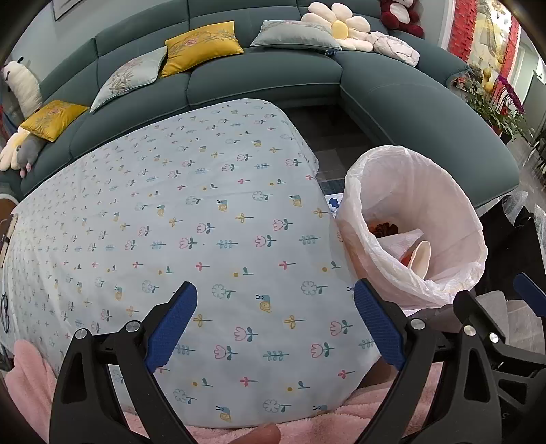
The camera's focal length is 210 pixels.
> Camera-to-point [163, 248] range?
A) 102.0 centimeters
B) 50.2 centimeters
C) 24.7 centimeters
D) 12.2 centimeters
C
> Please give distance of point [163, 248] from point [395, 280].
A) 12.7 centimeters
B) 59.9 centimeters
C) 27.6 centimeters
C
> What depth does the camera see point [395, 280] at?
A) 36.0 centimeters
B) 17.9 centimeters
B
